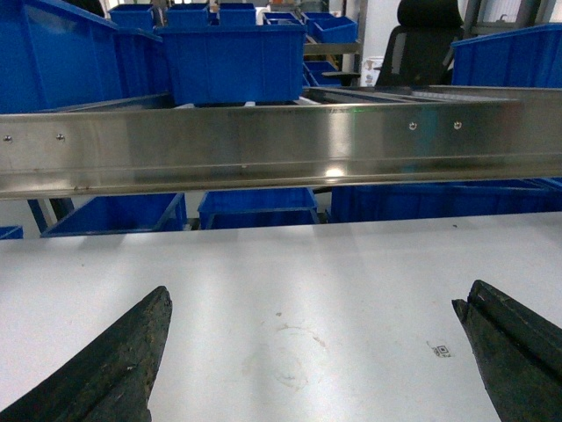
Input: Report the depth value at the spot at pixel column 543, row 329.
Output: 7.6 cm.
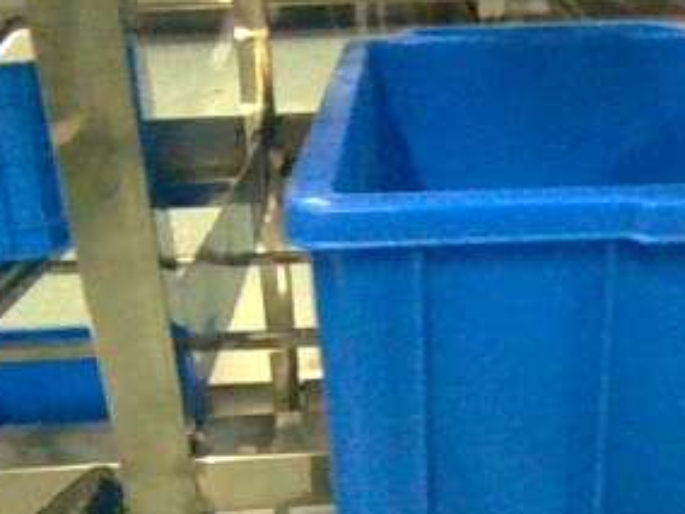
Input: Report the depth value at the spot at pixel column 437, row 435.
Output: 35.6 cm.
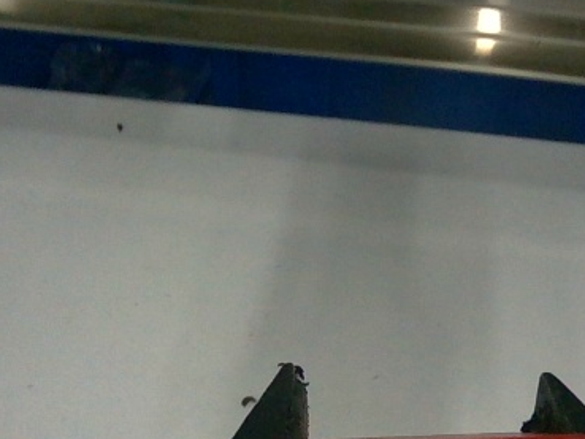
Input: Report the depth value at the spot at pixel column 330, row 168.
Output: 37.8 cm.
